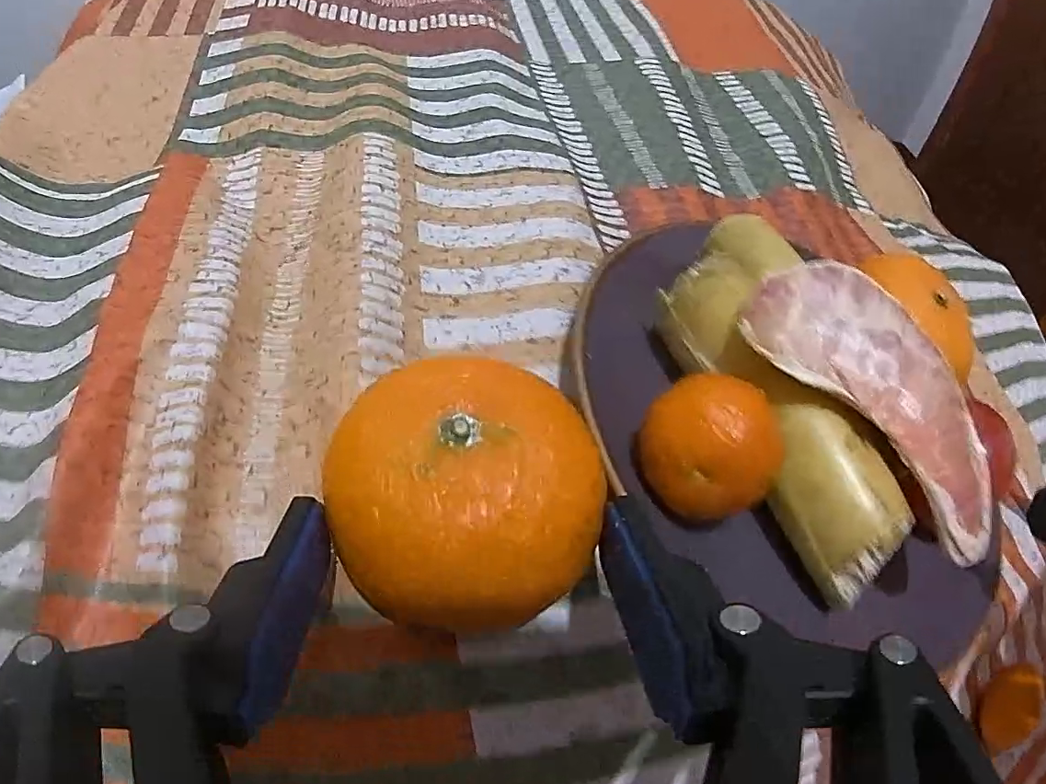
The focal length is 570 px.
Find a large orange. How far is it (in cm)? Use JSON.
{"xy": [465, 494], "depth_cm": 10.0}
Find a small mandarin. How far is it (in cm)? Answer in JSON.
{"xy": [711, 446], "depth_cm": 12.0}
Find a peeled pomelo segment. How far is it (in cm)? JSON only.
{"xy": [872, 361], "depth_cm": 12.3}
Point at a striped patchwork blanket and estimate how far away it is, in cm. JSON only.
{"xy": [191, 287], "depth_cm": 16.5}
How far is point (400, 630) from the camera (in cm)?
12.3
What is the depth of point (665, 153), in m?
0.267
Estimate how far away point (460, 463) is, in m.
0.103
